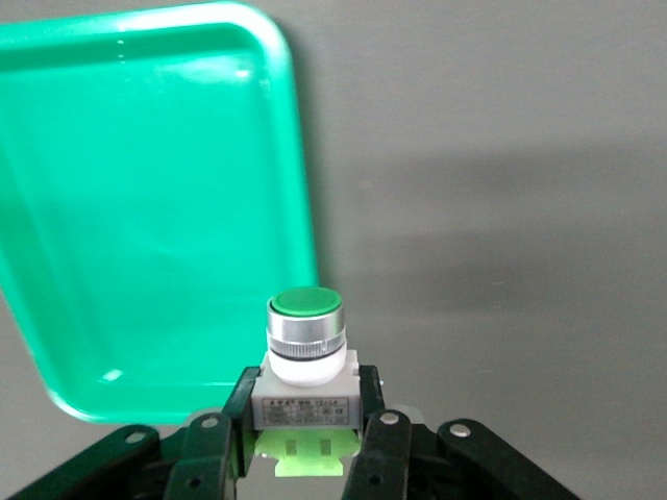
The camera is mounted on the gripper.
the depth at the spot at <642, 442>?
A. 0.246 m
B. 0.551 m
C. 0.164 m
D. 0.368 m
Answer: D
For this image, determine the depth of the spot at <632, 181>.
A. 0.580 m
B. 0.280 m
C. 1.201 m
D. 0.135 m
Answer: B
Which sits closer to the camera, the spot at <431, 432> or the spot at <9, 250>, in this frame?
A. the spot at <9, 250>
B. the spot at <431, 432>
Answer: B
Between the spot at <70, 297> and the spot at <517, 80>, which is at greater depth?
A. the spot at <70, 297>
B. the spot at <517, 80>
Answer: A
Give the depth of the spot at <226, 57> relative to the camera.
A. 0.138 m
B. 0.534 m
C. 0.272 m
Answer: C
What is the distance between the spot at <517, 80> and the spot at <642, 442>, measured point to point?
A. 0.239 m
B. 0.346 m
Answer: B
